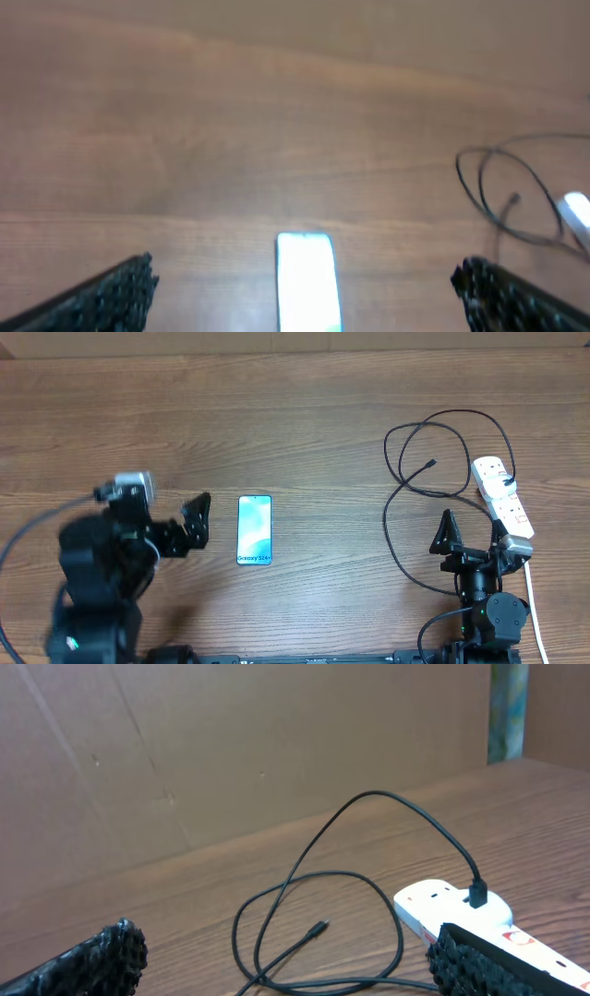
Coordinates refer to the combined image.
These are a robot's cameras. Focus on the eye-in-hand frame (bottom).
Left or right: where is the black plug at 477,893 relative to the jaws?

Right.

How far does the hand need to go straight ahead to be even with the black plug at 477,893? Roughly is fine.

6in.

